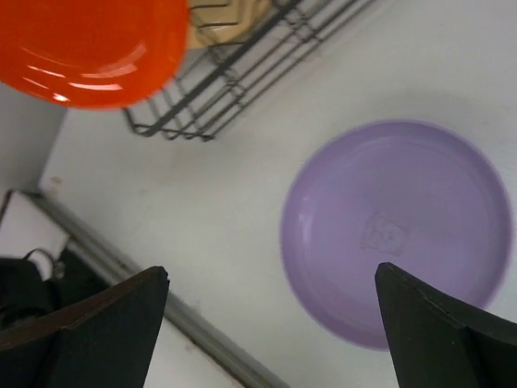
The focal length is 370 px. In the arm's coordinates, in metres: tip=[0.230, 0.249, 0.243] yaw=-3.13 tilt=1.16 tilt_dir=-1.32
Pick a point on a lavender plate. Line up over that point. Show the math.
Lavender plate: at (400, 192)
Where the gripper would land: (391, 291)
Error right in the picture ≈ 0.018 m
Error up in the picture ≈ 0.087 m
Picture right, in the arm's axes = (cos(yaw), sin(yaw)) = (cos(-3.13), sin(-3.13)) = (-1.000, -0.012)
Picture up, in the arm's axes = (-sin(yaw), cos(yaw)) = (0.012, -1.000)
Move = error right × picture right + error up × picture up = 0.018 × (-1.000, -0.012) + 0.087 × (0.012, -1.000) = (-0.017, -0.087) m
Target = tip + move = (0.230, 0.249) + (-0.017, -0.087) = (0.213, 0.162) m
Distance to move = √((-0.017)² + (-0.087)²) = 0.089 m
Lined up already (within 0.02 m)? 0.089 ≥ 0.02, so no
